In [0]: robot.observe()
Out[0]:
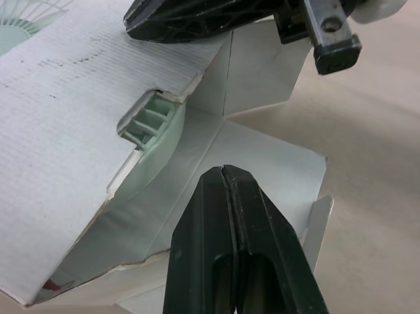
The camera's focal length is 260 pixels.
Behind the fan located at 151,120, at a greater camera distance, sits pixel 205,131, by 10.2cm.
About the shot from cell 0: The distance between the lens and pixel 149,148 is 10.5cm.
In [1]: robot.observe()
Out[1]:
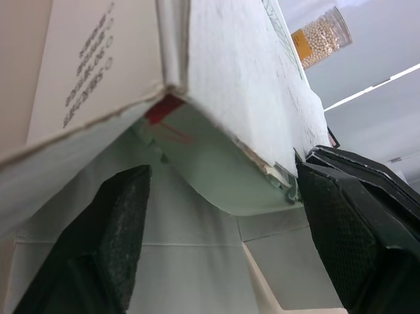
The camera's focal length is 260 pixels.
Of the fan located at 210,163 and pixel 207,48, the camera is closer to pixel 207,48.
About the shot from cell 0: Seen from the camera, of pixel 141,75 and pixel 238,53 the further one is pixel 238,53.
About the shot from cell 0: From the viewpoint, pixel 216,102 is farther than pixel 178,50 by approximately 8.1cm.
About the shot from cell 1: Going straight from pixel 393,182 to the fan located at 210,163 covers 7.8cm.
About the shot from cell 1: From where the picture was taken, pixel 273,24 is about 13.6cm away.
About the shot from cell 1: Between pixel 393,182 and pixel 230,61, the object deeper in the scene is pixel 393,182.
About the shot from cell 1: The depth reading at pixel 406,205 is 9.7cm.
